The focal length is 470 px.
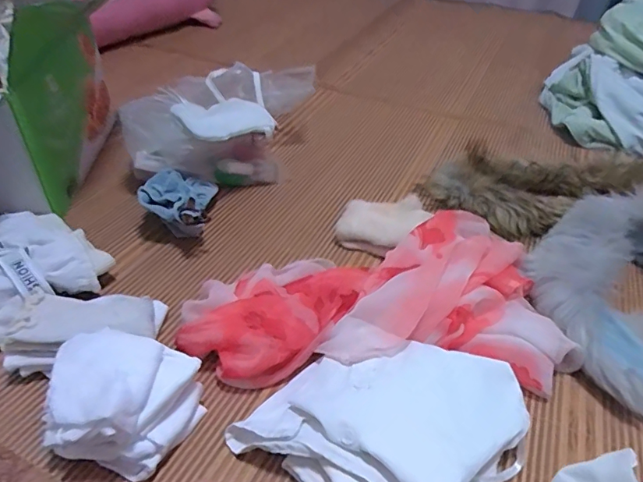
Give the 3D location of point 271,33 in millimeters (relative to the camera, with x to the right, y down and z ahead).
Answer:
(-120, -501, 1137)

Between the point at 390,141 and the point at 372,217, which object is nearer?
the point at 372,217

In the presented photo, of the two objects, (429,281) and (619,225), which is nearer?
(429,281)

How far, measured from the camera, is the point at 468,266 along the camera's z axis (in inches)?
20.48

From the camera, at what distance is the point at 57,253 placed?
49.7 cm

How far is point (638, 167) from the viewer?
0.688 meters

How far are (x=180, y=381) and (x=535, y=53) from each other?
1.204m

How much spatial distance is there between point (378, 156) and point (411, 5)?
0.726 m

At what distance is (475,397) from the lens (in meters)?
0.393

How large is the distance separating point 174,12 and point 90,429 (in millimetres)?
1067

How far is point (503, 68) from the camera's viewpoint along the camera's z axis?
1.115 metres

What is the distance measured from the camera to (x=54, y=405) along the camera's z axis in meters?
0.346

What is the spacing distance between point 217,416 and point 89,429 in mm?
116

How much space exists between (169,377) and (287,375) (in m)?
0.114

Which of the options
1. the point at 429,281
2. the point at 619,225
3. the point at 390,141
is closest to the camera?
the point at 429,281

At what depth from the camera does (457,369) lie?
0.418m

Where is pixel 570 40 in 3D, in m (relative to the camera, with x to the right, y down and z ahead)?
(0.676, -0.542, 1.270)

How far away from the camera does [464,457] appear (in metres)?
0.346

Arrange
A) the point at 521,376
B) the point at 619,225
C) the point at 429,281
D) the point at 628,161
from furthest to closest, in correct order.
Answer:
the point at 628,161
the point at 619,225
the point at 429,281
the point at 521,376

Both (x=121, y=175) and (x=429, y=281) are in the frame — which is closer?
(x=429, y=281)

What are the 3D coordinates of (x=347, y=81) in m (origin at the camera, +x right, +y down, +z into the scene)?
(0.056, -0.338, 0.998)

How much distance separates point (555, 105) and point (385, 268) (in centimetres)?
63.4

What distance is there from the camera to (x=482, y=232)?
1.877 ft
